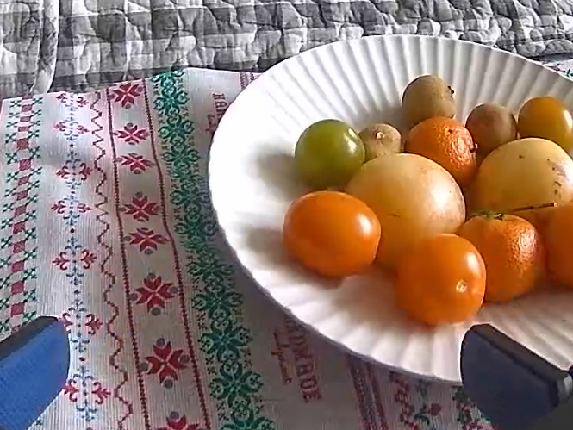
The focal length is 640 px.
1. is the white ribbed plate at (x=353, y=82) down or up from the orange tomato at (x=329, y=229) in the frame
up
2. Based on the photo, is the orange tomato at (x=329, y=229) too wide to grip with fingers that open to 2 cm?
yes
